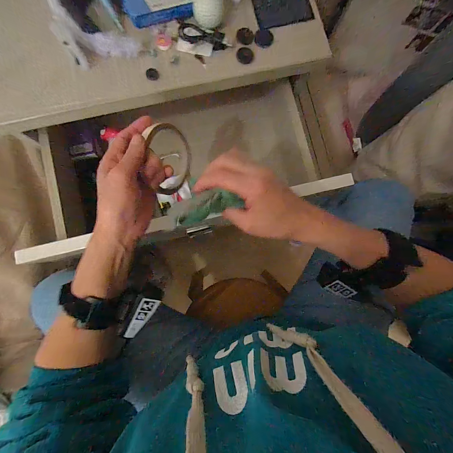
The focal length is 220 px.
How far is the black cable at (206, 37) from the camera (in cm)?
31.4
